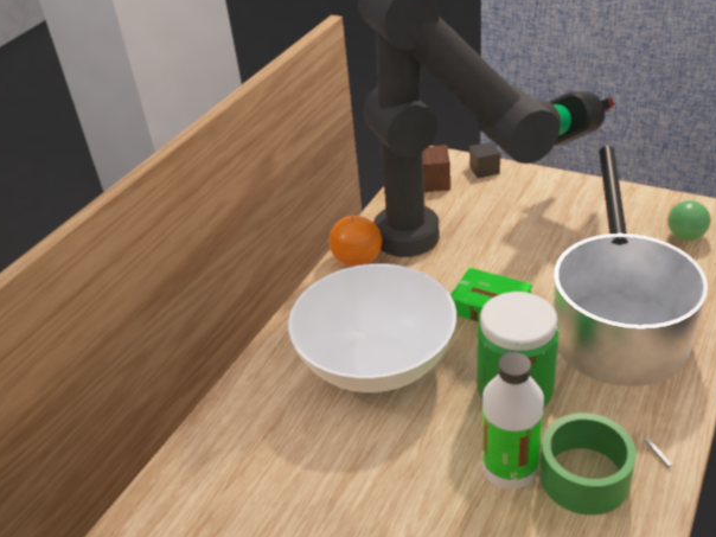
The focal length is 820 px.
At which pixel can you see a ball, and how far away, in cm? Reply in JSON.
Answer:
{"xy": [689, 221], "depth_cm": 110.7}

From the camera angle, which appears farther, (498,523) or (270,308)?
(270,308)

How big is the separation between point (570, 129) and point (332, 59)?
17.30 inches

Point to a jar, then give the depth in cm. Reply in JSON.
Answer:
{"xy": [518, 333], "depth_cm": 86.2}

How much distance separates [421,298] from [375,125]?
23.5cm

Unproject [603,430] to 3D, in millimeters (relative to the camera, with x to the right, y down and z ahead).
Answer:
(258, 170, 853)

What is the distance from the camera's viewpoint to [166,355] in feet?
3.733

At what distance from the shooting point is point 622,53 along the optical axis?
1482mm

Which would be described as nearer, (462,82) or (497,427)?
(497,427)

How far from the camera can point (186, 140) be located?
106.8 centimetres

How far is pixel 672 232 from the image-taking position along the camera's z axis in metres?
1.135

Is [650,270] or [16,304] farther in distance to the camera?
[650,270]

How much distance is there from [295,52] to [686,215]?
619 millimetres

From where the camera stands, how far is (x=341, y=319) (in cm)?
105.0

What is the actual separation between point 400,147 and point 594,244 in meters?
0.275

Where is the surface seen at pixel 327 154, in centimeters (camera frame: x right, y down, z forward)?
(-5.2, -19.7, 141.7)

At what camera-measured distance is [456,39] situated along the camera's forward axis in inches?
38.69

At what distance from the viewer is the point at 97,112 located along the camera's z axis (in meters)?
2.813

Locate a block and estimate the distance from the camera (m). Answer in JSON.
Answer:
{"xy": [485, 160], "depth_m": 1.296}

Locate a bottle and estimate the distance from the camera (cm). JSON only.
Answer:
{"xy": [512, 423], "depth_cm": 78.7}

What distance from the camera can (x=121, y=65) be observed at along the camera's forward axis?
2620mm
